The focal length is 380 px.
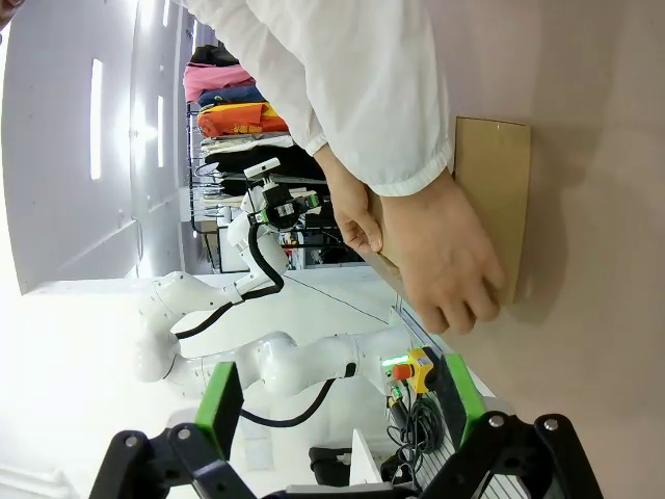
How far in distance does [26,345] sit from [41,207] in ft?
2.975

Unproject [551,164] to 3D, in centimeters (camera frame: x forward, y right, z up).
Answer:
(28.7, 19.2, 8.2)

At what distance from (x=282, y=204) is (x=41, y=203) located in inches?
86.41

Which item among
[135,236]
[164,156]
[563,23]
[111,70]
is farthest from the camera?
[164,156]

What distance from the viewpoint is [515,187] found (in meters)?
0.319

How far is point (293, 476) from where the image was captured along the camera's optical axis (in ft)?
8.029

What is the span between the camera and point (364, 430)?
95.72 inches

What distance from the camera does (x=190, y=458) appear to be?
87 mm

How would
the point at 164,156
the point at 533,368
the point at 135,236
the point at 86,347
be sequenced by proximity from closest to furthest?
the point at 533,368 < the point at 86,347 < the point at 135,236 < the point at 164,156

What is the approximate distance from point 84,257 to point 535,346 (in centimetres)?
325.1

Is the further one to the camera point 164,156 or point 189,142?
point 189,142

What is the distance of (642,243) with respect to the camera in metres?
0.197

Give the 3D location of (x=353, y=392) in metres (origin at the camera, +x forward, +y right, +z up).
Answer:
(2.322, 0.133, -0.872)

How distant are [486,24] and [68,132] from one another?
300.5 cm

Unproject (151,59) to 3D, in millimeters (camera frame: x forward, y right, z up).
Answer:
(4129, -2429, 2635)

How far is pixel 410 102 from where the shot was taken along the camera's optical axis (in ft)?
0.748

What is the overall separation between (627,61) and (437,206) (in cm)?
19.3

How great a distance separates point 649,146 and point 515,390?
273mm

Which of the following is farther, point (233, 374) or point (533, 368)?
point (533, 368)

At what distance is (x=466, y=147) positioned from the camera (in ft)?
0.972

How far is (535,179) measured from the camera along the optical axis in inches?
12.21

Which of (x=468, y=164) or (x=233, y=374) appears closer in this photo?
(x=233, y=374)

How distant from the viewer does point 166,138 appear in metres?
5.321
